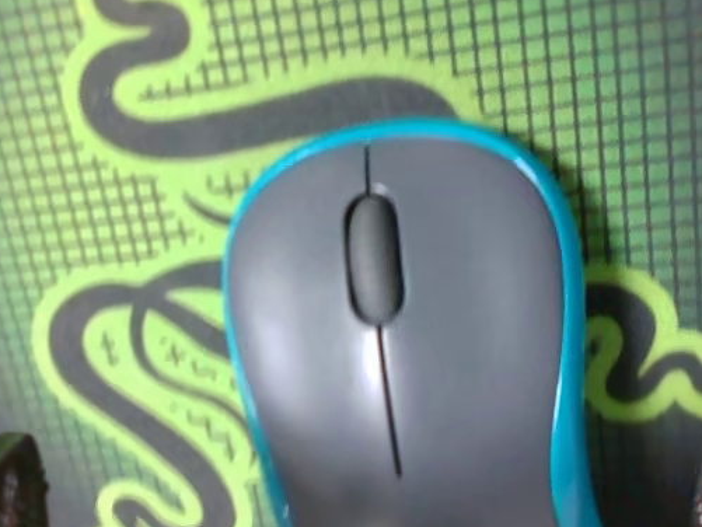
Question: Distance between the spot at (634, 3) and the mouse at (408, 370) please
Answer: approximately 6.8 cm

Question: At what distance from the camera does the mouse at (408, 370) appear?
Answer: approximately 12.8 cm

Question: Which one is more distant from the lens: the spot at (503, 79) or the spot at (152, 506)?
Answer: the spot at (152, 506)

Question: Straight-line distance, the spot at (294, 114) to the spot at (503, 79)?
Answer: approximately 3.6 cm

Question: How far away from the viewer does the spot at (109, 344) sit?
Answer: approximately 16.8 cm

Question: Give the depth of the spot at (70, 316) relative to the camera.
Answer: approximately 16.7 cm

Question: Estimate the distance between the camera and the spot at (634, 3).
Answer: approximately 13.7 cm

